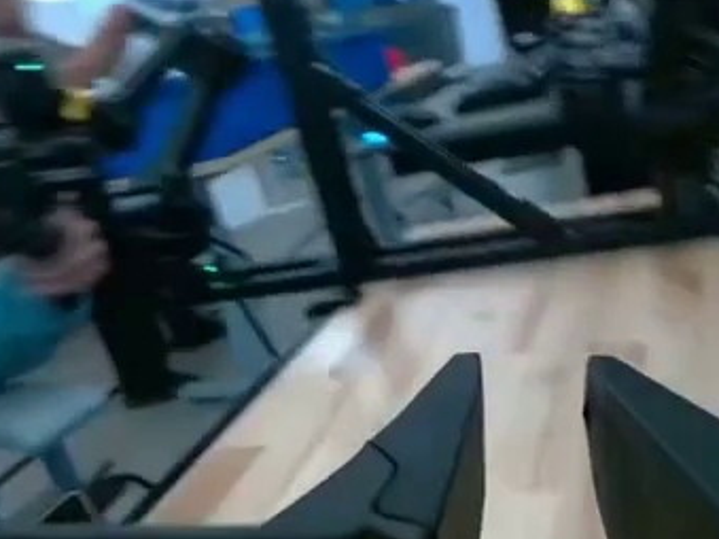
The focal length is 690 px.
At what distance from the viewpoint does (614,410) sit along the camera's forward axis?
0.277ft

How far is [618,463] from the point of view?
8.3 cm

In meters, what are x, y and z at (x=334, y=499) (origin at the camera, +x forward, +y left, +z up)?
(0.064, 0.002, -0.021)

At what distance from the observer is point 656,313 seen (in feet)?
1.571

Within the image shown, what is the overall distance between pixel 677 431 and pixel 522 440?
13.47 inches

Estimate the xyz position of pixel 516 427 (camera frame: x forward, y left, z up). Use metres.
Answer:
(0.413, -0.097, -0.098)

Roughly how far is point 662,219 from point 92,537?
0.652 meters

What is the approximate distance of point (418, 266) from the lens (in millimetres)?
731

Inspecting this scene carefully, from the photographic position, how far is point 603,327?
1.589ft

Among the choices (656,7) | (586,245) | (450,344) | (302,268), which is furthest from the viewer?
(302,268)

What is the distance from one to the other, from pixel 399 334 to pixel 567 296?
14.7cm

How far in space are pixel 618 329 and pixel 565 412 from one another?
10.2cm

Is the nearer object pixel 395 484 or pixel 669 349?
pixel 395 484

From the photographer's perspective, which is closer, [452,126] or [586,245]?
[586,245]

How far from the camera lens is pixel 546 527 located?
0.329 m

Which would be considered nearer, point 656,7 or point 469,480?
point 469,480

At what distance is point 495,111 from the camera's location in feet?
4.050

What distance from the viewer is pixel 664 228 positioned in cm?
60.4

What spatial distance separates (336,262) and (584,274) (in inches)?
12.34

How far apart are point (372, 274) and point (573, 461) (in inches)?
16.73

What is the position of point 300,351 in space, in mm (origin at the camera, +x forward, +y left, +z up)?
(630, 50, -73)

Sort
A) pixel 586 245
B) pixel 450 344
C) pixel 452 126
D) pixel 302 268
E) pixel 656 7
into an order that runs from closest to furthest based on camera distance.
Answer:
pixel 656 7 → pixel 450 344 → pixel 586 245 → pixel 302 268 → pixel 452 126

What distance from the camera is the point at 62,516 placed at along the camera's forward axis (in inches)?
17.71
